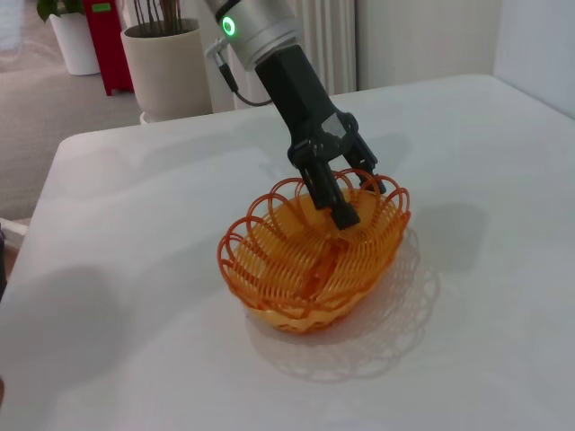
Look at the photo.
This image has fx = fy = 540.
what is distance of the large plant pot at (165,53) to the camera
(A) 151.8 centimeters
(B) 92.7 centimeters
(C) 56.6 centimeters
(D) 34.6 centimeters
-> A
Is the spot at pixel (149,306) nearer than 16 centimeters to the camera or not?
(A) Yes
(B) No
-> B
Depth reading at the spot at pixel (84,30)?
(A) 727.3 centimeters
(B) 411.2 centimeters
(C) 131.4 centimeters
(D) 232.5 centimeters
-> D
